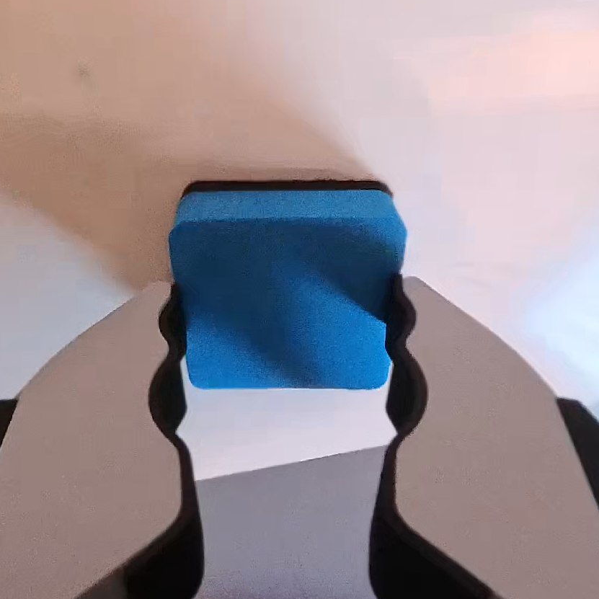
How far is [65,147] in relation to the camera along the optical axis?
0.433ft

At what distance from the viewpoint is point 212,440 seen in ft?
0.62

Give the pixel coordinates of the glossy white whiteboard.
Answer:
(270, 9)

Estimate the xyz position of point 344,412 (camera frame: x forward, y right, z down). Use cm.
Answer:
(18.3, 1.4, 3.7)

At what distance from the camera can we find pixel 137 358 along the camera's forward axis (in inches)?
3.94

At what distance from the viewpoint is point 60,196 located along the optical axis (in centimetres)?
13.9

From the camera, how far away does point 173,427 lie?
0.336 feet

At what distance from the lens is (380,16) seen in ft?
0.39

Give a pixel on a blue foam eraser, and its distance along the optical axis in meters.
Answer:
(285,293), 0.131 meters

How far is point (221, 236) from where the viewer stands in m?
0.12

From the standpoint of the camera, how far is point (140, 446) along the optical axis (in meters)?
0.08
